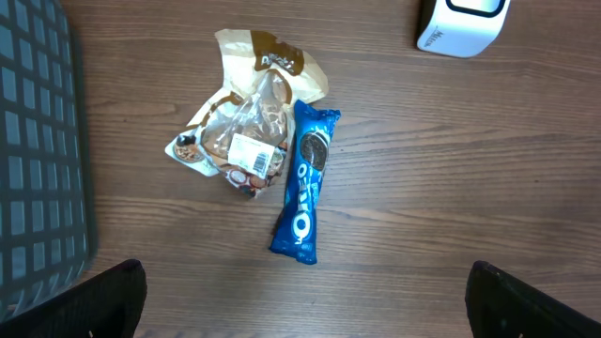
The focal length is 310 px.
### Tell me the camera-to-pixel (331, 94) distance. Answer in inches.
Approx. 16.3 in.

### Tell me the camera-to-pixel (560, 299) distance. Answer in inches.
Approx. 16.3 in.

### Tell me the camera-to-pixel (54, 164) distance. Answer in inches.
Approx. 11.6 in.

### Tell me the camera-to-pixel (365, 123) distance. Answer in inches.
Approx. 16.3 in.

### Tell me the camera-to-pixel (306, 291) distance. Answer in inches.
Approx. 15.5 in.

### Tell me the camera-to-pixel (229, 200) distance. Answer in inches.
Approx. 15.5 in.

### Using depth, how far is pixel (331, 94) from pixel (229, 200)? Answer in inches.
Approx. 7.7 in.

